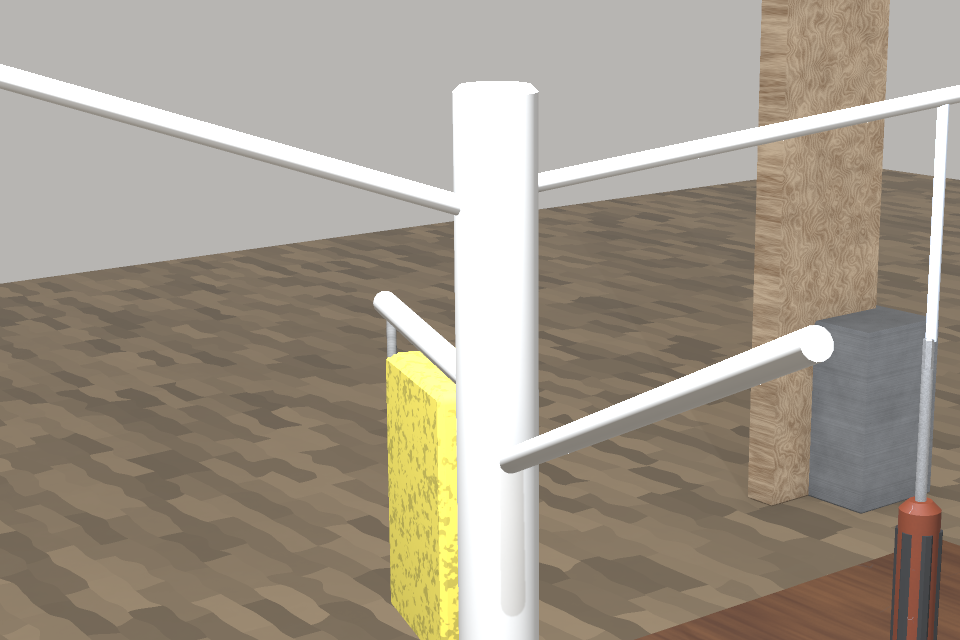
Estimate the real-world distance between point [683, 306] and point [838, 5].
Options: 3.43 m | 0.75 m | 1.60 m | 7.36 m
1.60 m
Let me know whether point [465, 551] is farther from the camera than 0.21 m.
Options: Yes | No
Yes
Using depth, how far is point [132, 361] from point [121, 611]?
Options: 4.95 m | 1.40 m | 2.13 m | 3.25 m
1.40 m
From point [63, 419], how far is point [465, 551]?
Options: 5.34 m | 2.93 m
2.93 m
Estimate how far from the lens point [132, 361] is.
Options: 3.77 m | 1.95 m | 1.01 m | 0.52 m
3.77 m
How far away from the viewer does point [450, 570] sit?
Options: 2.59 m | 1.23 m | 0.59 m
0.59 m
